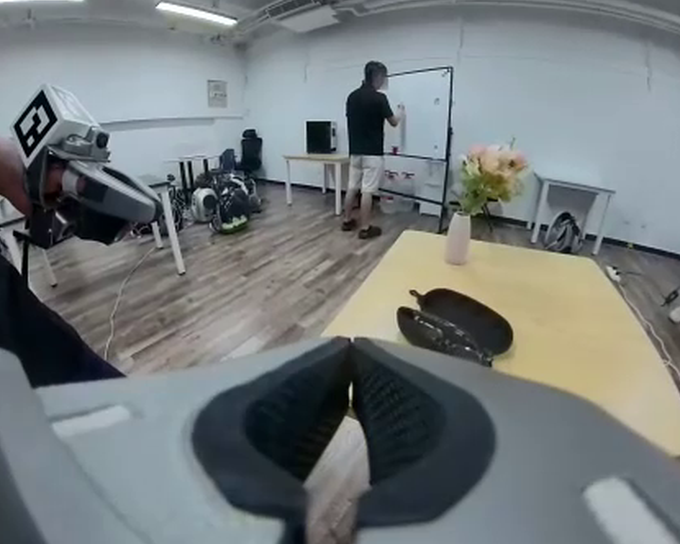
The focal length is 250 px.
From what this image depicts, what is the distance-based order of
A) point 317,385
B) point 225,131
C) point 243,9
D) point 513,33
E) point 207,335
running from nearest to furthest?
point 317,385, point 207,335, point 513,33, point 243,9, point 225,131

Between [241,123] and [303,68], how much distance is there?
2.060 meters

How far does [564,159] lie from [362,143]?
102.15 inches

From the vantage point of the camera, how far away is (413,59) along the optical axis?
254.1 centimetres

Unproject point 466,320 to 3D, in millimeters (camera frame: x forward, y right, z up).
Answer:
(406, 216, -90)

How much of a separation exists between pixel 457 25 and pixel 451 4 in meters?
0.347

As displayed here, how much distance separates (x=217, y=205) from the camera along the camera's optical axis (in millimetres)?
2580

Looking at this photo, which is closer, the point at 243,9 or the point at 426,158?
the point at 426,158

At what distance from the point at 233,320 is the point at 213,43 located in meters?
5.458

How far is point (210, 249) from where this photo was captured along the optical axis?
7.652 feet

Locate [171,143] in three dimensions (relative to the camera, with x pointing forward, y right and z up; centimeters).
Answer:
(369.6, -321.4, 223.2)

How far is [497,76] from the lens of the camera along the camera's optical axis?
2.122m

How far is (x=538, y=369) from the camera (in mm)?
318

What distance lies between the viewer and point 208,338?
4.538ft

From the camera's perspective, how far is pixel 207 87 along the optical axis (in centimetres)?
373.9

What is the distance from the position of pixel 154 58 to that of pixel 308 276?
15.637 feet

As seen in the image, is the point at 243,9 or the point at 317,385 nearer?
the point at 317,385

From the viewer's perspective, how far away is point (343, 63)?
3080 mm

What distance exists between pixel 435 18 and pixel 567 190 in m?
2.951

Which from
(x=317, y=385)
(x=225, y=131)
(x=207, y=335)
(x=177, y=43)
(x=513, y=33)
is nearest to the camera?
(x=317, y=385)

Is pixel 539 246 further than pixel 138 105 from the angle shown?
No

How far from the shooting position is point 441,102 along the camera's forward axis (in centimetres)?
187.1

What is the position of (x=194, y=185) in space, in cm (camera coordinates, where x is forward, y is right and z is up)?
(393.6, -267.2, 144.7)
